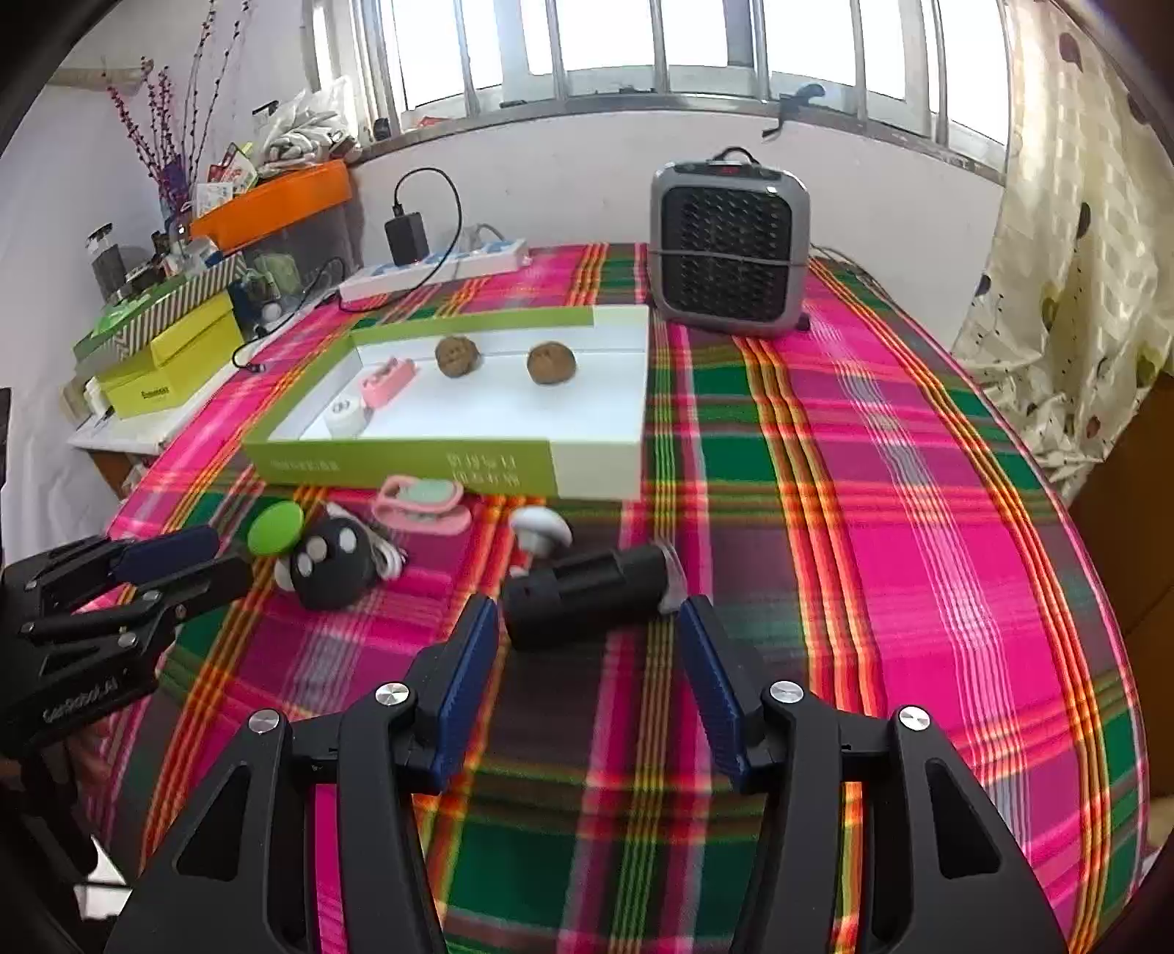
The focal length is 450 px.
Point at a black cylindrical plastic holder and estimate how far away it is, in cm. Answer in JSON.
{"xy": [587, 599], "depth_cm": 15.1}
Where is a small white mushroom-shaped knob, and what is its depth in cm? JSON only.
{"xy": [539, 531], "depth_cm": 17.5}
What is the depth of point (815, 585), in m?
0.165
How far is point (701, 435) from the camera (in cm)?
23.6
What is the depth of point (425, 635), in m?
0.166
